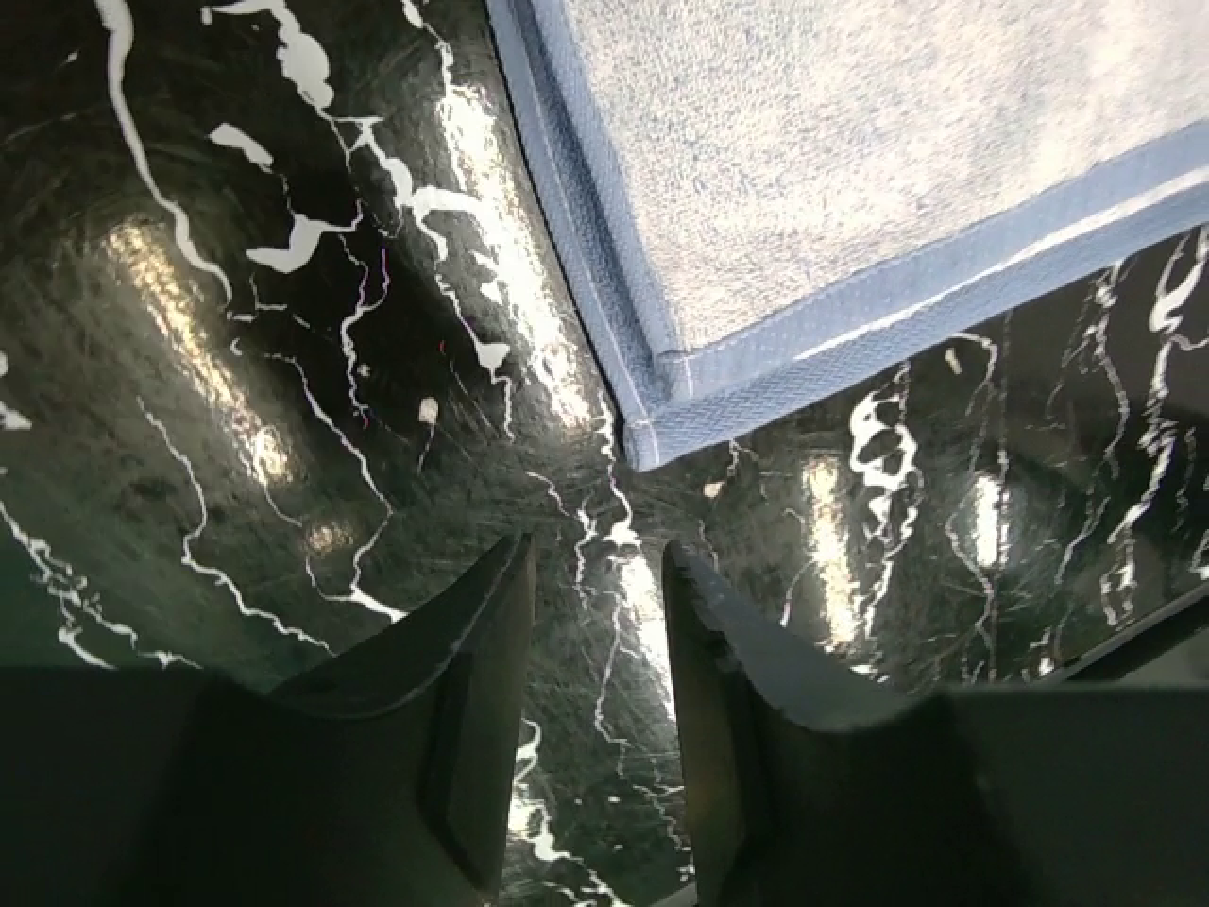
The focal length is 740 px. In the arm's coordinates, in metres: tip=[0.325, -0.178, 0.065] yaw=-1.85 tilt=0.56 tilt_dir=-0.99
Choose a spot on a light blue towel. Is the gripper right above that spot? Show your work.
Light blue towel: at (796, 189)
Where the gripper would land: (521, 448)
Gap right in the image ≈ 0.070 m
Gap up in the image ≈ 0.064 m
Image right, in the arm's axes = (cos(yaw), sin(yaw)) = (cos(-1.85), sin(-1.85)) = (-0.276, -0.961)
Image up, in the arm's axes = (-sin(yaw), cos(yaw)) = (0.961, -0.276)
Move = gap right × image right + gap up × image up = 0.070 × (-0.276, -0.961) + 0.064 × (0.961, -0.276) = (0.042, -0.085) m
New position = tip + move = (0.325, -0.178) + (0.042, -0.085) = (0.367, -0.263) m
Distance to move = √(0.042² + (-0.085)²) = 0.095 m
Lined up (within 0.02 m)? 0.095 ≥ 0.02, so no
